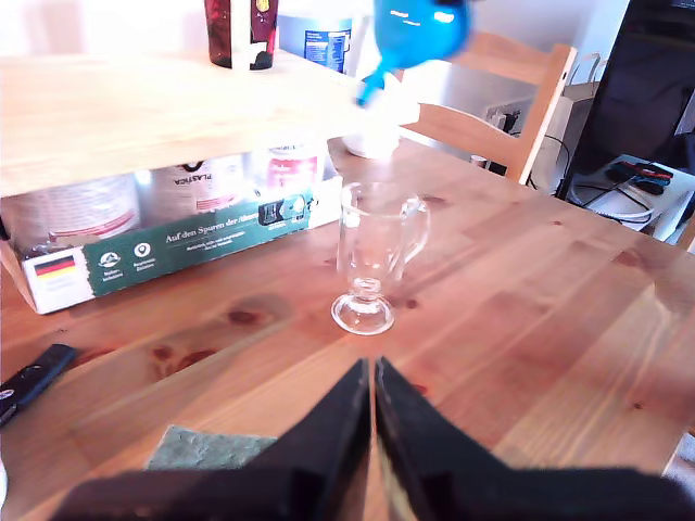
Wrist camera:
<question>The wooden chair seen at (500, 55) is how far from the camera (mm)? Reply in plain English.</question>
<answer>Its depth is about 818 mm.</answer>
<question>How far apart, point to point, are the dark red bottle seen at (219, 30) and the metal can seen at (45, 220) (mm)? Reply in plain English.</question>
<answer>Roughly 280 mm in a straight line.</answer>
